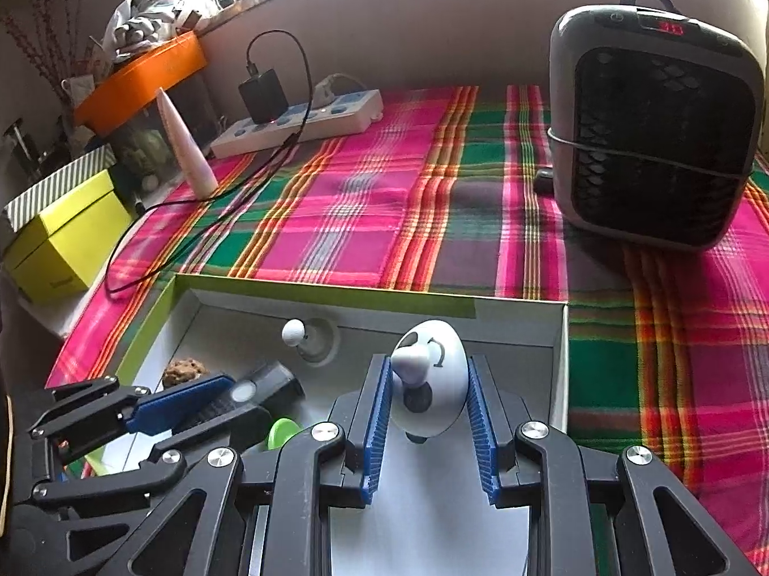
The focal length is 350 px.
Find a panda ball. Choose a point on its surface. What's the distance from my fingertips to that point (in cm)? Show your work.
Where the fingertips would meet: pixel (427, 374), depth: about 12.9 cm
Panda ball: pixel (428, 361), depth: about 11.2 cm
Forward = object depth - fingertip depth = 11.2 - 12.9 = -1.7 cm
Right of the fingertips: about 0.0 cm
Down from the fingertips: about -0.9 cm
Straight-line distance = sqrt(forward^2 + right^2 + down^2) = sqrt((-1.7)^2 + 0.0^2 + (-0.9)^2) = 1.9 cm
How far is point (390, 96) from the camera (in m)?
0.418
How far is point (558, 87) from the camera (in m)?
0.142
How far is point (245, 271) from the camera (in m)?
0.235
